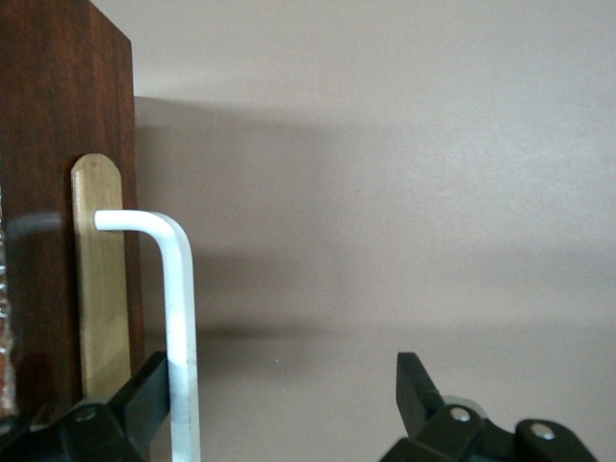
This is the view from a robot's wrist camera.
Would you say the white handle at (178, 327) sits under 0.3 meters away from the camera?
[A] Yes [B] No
[A] Yes
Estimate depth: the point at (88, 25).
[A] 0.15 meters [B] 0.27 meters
[A] 0.15 meters
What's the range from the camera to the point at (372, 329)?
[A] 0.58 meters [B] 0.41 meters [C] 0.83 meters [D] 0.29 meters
[D] 0.29 meters
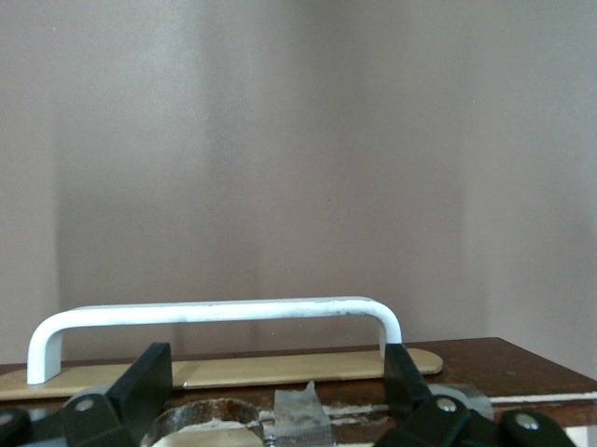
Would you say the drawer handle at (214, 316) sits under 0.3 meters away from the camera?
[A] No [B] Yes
[B] Yes
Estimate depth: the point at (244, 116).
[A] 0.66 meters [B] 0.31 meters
[B] 0.31 meters
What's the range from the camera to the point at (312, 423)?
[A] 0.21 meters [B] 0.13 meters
[B] 0.13 meters
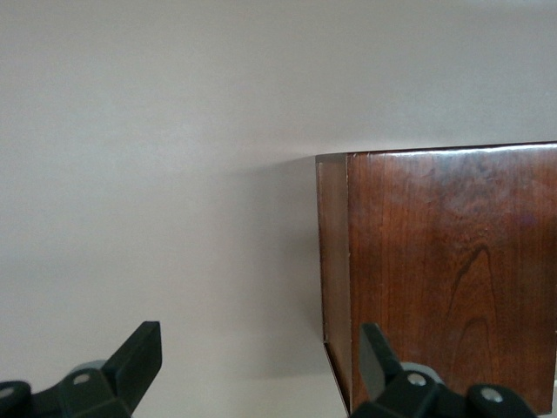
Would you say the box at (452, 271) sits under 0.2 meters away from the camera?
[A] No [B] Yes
[A] No
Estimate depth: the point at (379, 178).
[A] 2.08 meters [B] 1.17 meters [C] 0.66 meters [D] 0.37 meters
[D] 0.37 meters
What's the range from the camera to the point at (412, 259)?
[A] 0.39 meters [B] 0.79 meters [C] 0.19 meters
[A] 0.39 meters
